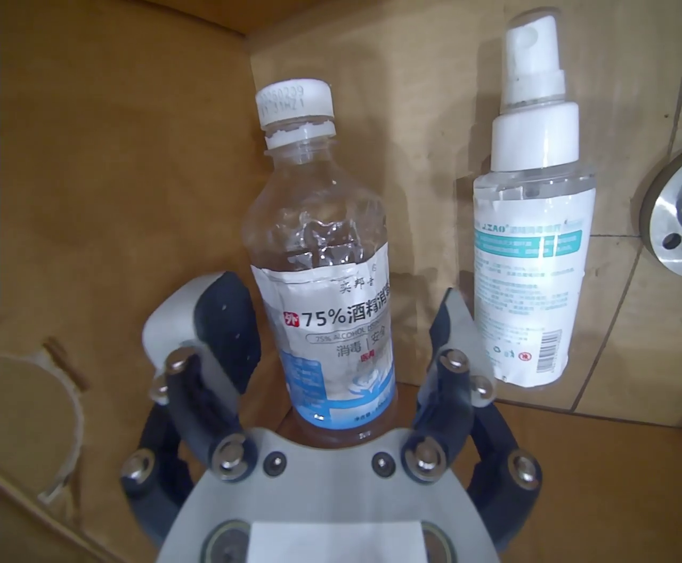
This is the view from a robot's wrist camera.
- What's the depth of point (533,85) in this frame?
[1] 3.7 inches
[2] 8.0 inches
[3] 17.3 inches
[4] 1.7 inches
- [1]
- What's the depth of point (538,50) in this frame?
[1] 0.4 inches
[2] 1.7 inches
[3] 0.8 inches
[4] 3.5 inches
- [4]
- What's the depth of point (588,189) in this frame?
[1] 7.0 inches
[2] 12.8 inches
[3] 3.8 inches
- [3]
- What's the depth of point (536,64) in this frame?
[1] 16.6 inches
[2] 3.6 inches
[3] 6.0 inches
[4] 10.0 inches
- [2]
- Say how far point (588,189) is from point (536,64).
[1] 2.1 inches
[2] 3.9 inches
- [1]
